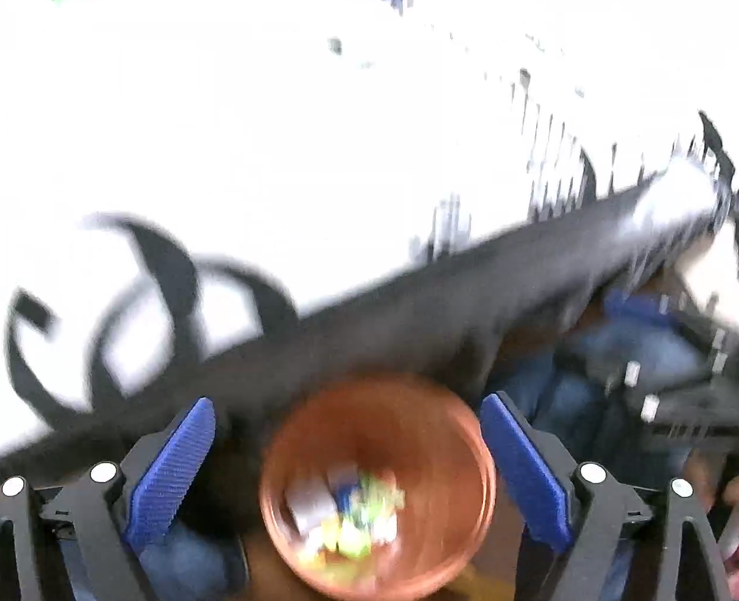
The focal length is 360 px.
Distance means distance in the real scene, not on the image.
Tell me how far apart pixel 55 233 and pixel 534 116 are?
0.270 metres

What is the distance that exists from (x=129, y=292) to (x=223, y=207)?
4.4 centimetres

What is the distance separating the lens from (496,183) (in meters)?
0.178

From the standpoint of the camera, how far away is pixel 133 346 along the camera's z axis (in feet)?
0.331

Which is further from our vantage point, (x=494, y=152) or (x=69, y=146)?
(x=494, y=152)

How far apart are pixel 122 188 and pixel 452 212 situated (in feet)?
0.456

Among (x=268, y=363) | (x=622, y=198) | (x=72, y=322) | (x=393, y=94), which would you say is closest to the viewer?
(x=72, y=322)

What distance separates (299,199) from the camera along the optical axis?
0.426 ft

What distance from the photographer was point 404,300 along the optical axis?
164mm

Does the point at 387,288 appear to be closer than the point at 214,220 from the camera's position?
No

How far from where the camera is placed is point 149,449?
0.255 feet

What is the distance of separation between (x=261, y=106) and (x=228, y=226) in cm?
5.6

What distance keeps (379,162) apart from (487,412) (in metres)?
0.108

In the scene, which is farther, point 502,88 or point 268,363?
point 502,88

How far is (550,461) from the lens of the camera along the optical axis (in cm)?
7.5

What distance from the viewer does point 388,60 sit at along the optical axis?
0.170 meters

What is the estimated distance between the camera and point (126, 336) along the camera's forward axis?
0.327 ft

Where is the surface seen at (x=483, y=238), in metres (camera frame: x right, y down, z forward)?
(0.056, -0.031, 0.172)

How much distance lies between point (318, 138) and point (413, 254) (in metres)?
0.062

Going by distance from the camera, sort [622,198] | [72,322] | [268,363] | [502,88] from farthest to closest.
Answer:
[622,198]
[502,88]
[268,363]
[72,322]

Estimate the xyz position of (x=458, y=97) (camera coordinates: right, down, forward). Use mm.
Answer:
(52, -114, 179)

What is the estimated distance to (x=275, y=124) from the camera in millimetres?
130

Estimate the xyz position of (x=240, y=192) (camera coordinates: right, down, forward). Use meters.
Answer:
(-0.045, -0.038, 0.119)
